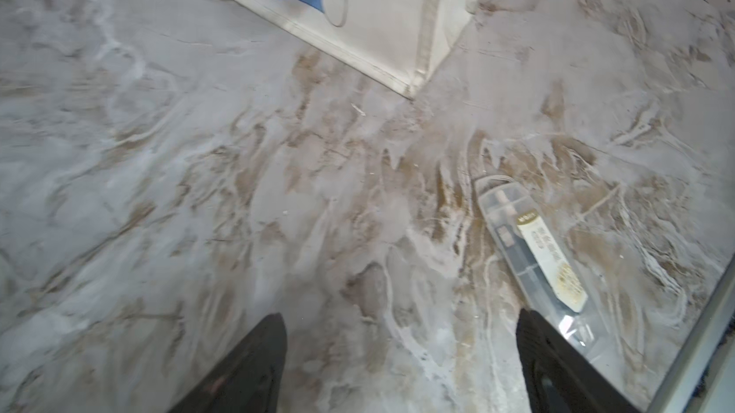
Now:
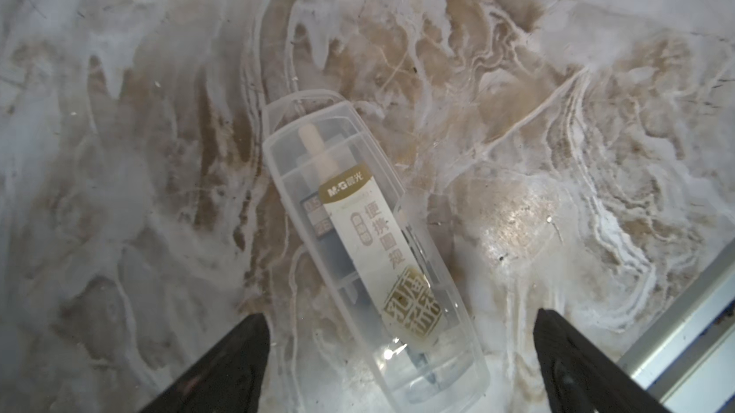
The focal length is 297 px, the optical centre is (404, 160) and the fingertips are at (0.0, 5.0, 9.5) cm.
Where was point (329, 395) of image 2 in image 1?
[512, 356]
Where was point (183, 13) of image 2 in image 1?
[431, 136]
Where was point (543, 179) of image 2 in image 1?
[613, 234]
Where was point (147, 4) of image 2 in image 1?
[414, 130]
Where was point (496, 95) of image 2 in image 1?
[583, 191]
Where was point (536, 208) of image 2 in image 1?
[613, 249]
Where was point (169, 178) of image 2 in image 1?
[419, 211]
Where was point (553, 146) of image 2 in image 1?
[614, 218]
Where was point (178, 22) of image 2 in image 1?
[428, 140]
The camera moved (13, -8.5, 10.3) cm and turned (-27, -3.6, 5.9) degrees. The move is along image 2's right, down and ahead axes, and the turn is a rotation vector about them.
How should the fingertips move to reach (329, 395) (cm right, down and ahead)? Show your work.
In image 1: (512, 356)
Lens distortion: small
Without the rotation = (512, 356) rotated by (27, 3.6, -5.9) degrees = (525, 185)
Disparity in y = 185 - 395 = -210 px
Pixels from centre = 185 - 160 = 25 px
Depth = (focal length * move down - pixels from centre * move ahead) / disparity = (297 * (-8.5) - 25 * 10.3) / (-210) = (-2524.5 - 257.5) / (-210) = -2782 / (-210) = 13.2 cm
Right of the camera ≈ -3.3 cm
Down from the camera ≈ 9.8 cm
Offset = (right, down, depth) - fingertips = (-3.3, 9.8, 13.2) - (0.0, 5.0, 9.5) = (-3.3, 4.8, 3.7) cm
Would the fingertips close on that exact spot? no
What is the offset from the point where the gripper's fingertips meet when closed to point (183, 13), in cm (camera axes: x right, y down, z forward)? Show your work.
In image 1: (431, 136)
Lens distortion: small
Without the rotation = (431, 136) rotated by (27, 3.6, -5.9) degrees = (445, -28)
Disparity in x = 445 - 183 = 262 px
Pixels from centre = 445 - 404 = 41 px
Depth = (focal length * move right - pixels from centre * move ahead) / disparity = (297 * 13 - 41 * 10.3) / 262 = (3861 - 422.3) / 262 = 3438.7 / 262 = 13.1 cm
Right of the camera ≈ -9.8 cm
Down from the camera ≈ -6.1 cm
Offset = (right, down, depth) - fingertips = (-9.8, -6.1, 13.1) - (0.0, 5.0, 9.5) = (-9.8, -11.1, 3.6) cm
Would the fingertips close on that exact spot? no
